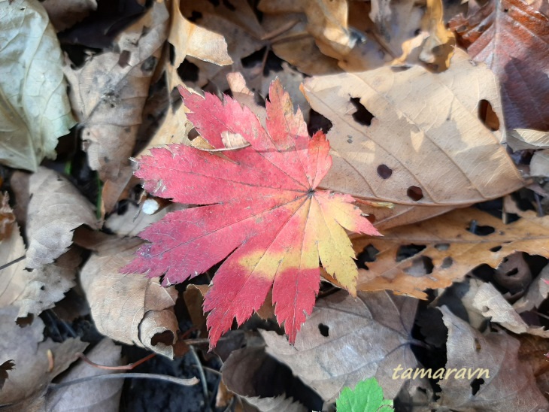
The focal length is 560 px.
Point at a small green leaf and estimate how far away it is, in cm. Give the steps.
Position in the image: (364, 398)
Endpoints: (337, 399), (392, 401)
Size in the image = sqrt((392 - 337)^2 + (401 - 399)^2) = 55 px
Real size ≈ 1.7 cm
Depth = focal length * real size / size in the image = 560 * 1.7 / 55 = 17.3 cm
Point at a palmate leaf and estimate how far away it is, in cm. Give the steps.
Position in the image: (249, 213)
Endpoints: (181, 87), (298, 328)
Size in the image = sqrt((298 - 181)^2 + (328 - 87)^2) = 268 px
Real size ≈ 8.7 cm
Depth = focal length * real size / size in the image = 560 * 8.7 / 268 = 18.2 cm
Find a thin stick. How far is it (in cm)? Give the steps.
Position in the image: (128, 375)
Endpoints: (50, 384), (195, 378)
Size in the image = sqrt((195 - 50)^2 + (384 - 378)^2) = 145 px
Real size ≈ 5.4 cm
Depth = focal length * real size / size in the image = 560 * 5.4 / 145 = 20.9 cm
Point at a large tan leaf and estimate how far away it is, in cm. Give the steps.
Position in the image: (414, 134)
Endpoints: (310, 104), (511, 160)
Size in the image = sqrt((511 - 310)^2 + (160 - 104)^2) = 209 px
Real size ≈ 7.3 cm
Depth = focal length * real size / size in the image = 560 * 7.3 / 209 = 19.6 cm
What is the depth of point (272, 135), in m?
0.18
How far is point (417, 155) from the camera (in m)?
0.20
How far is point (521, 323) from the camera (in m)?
0.19
